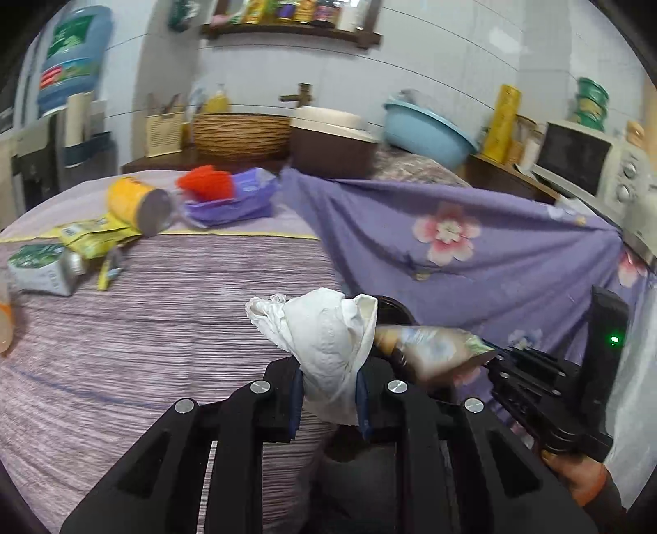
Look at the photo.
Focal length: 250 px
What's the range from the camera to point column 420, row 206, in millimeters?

571 millimeters.

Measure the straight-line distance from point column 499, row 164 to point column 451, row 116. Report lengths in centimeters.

35.4 centimeters.

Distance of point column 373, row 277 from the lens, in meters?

0.649 meters.

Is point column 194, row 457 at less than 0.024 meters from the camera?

No.

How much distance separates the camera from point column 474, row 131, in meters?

0.895 meters.

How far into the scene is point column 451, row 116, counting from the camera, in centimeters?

86.8 centimeters.

